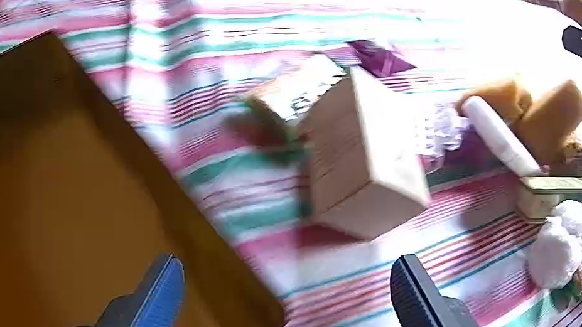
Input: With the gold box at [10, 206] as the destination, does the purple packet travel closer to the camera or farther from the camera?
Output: Closer
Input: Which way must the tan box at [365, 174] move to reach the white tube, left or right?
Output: Right
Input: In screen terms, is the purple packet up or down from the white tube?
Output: Up
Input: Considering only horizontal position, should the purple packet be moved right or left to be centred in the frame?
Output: Left
